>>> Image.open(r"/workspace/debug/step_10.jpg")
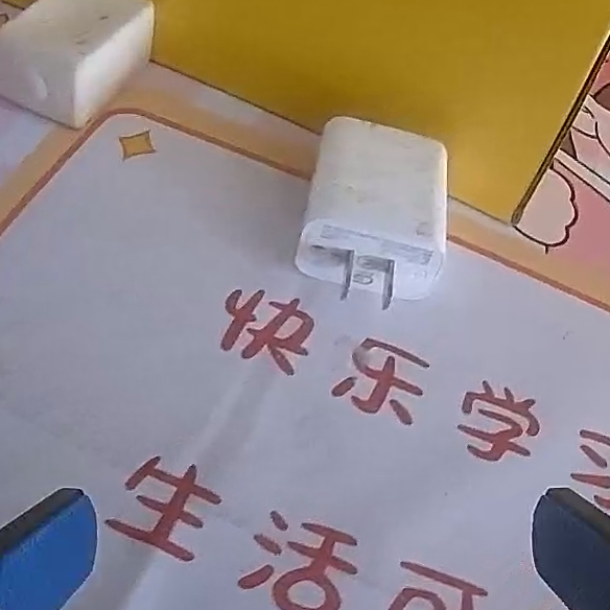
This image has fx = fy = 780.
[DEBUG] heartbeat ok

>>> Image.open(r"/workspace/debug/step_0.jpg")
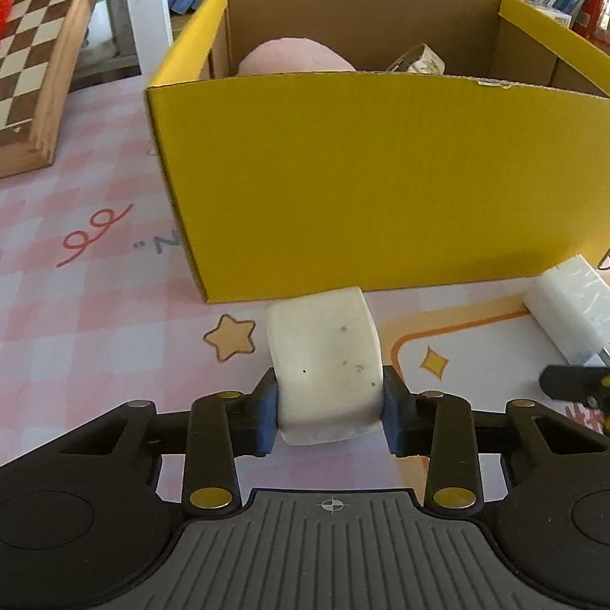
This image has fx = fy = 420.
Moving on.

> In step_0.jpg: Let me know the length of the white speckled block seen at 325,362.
5.3 cm
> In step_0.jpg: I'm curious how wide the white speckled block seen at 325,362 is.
3.5 cm
